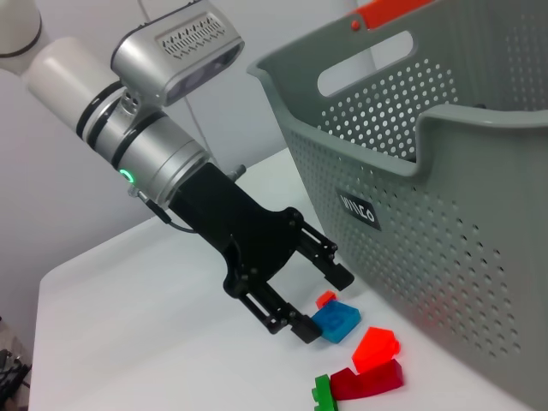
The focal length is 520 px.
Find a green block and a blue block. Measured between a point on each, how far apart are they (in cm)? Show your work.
Green block: at (322, 396), depth: about 33.3 cm
Blue block: at (337, 318), depth: about 39.4 cm
Difference across the image: about 4.0 cm
Depth difference = 39.4 - 33.3 = 6.1 cm
Distance = sqrt(difference across the image^2 + depth difference^2) = sqrt(4.0^2 + 6.1^2) = 7.3 cm
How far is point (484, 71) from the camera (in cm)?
52.0
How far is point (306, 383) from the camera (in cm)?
36.6
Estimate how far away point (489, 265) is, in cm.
23.4
